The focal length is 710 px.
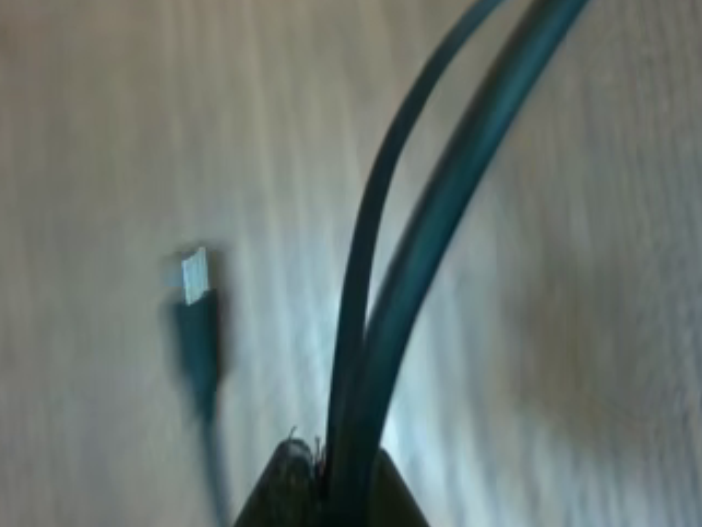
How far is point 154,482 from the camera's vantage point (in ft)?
0.709

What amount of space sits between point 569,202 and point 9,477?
0.627 ft

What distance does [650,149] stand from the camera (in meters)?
0.177

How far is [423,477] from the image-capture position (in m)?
0.196

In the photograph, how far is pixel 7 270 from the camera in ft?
0.742

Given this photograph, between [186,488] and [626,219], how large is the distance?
0.477ft

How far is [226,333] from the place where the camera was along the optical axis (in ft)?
0.683

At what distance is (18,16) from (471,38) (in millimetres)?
144

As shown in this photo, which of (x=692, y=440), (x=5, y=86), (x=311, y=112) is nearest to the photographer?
(x=692, y=440)

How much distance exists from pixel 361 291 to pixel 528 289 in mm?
45

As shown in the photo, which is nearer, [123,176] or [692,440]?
[692,440]

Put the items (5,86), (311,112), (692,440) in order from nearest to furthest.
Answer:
(692,440) < (311,112) < (5,86)

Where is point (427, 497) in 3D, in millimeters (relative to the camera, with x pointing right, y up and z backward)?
(21, -63, -196)

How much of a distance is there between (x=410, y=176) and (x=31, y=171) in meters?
0.121

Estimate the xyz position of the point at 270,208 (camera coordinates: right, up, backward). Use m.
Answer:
(-0.023, 0.016, -0.203)

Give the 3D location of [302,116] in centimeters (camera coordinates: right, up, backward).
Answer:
(-1.4, 4.2, -19.9)

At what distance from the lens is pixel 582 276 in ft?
0.598

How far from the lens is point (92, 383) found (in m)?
0.220

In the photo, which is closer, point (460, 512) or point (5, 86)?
point (460, 512)

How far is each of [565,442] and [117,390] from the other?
0.429 feet

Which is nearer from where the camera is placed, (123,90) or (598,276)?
(598,276)

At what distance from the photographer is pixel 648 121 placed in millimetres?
176

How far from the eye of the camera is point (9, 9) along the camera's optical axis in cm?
22.2
